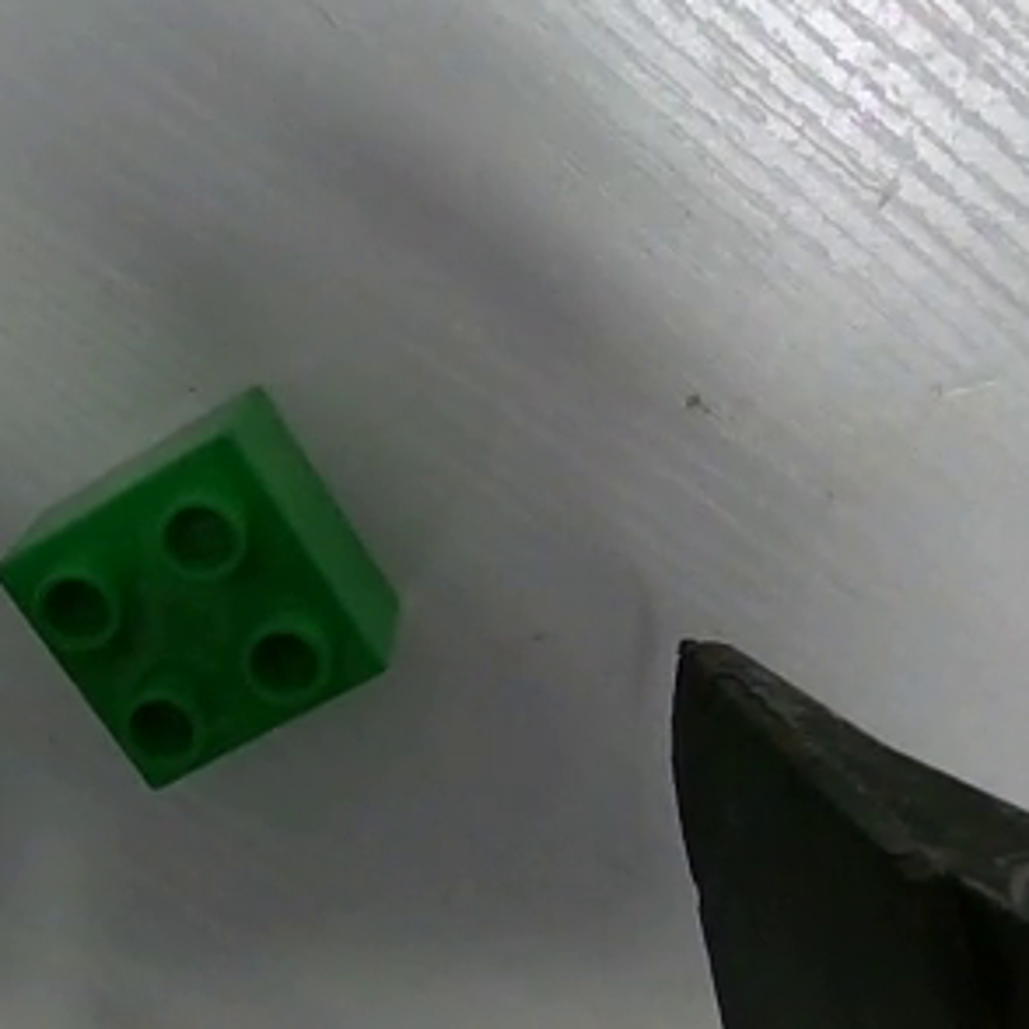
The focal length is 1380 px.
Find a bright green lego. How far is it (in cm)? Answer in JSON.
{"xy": [201, 589], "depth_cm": 14.4}
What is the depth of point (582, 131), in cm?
14.4
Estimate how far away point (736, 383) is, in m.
0.152
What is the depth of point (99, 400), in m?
0.159
